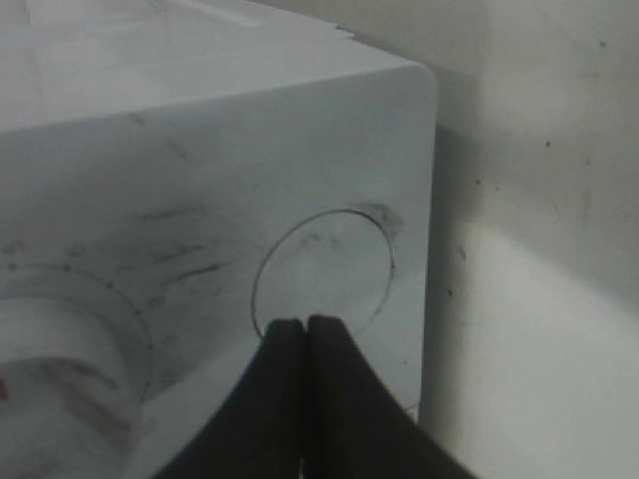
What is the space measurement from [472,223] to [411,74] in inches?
1.90

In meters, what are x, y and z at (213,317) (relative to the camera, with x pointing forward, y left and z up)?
(0.129, 0.021, -0.015)

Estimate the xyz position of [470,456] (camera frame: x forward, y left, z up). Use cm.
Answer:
(19.1, -4.3, -6.2)

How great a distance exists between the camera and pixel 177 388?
13.1 cm

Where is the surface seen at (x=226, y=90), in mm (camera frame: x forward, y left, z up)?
(115, 17, 27)

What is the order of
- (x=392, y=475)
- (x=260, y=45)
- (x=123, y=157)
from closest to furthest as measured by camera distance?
1. (x=392, y=475)
2. (x=123, y=157)
3. (x=260, y=45)

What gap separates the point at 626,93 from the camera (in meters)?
0.120

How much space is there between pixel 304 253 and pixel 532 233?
5.4 centimetres

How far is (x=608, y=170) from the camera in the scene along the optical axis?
0.419 feet

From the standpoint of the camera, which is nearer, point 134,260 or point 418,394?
point 134,260

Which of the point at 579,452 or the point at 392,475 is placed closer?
the point at 392,475

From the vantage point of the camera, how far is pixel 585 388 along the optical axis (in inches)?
5.78

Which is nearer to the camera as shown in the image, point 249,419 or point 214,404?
point 249,419

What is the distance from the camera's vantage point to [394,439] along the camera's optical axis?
0.080 metres

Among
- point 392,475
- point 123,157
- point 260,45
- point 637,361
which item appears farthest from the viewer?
point 260,45

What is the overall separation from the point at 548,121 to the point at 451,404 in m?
0.093

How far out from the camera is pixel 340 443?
0.259ft

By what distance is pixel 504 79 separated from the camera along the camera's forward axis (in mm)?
145

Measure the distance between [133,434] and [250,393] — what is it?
0.032 m

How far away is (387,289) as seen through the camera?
152 millimetres

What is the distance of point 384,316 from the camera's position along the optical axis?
0.155 meters

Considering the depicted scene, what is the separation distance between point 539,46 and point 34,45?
0.116m
